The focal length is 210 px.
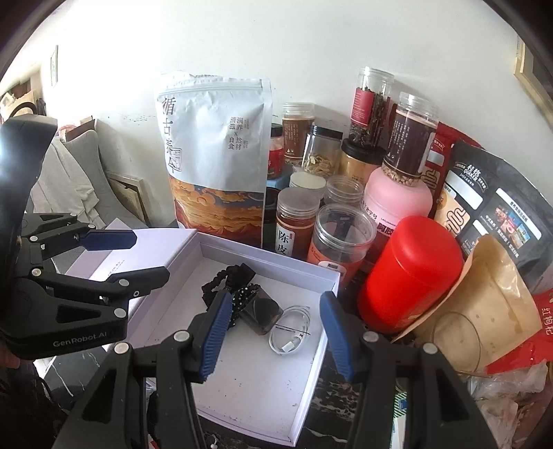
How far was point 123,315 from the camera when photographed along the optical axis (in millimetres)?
86

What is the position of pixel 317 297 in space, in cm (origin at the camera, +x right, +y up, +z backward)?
(6.4, -8.9, -30.8)

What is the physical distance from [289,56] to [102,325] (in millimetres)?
459

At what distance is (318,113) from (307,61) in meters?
0.11

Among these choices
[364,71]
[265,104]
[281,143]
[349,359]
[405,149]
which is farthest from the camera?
[281,143]

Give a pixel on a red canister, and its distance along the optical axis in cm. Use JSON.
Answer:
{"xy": [411, 273], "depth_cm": 18.9}

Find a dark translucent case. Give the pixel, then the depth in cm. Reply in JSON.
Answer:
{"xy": [261, 311], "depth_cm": 24.8}

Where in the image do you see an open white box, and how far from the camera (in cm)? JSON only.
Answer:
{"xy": [263, 259], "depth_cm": 30.9}

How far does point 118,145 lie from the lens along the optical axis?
26.27 inches

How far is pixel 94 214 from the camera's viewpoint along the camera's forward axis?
63.9 centimetres

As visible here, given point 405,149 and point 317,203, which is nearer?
point 405,149

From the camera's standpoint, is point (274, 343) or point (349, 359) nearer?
point (349, 359)

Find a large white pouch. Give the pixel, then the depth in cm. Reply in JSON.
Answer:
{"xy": [216, 152], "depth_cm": 23.8}

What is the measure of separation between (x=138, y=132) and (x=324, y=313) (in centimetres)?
81.6

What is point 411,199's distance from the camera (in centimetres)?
23.5

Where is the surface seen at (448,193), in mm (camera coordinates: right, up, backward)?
(254, 66, -229)

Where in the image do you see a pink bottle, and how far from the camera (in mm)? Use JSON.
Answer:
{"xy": [397, 197], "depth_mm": 241}

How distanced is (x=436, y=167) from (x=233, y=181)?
1.092ft

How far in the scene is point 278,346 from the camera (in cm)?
25.1

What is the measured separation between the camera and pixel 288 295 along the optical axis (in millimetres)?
308

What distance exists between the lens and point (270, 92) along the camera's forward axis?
17.8cm

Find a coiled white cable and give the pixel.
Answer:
(290,330)

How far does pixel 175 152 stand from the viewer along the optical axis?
25.9 cm
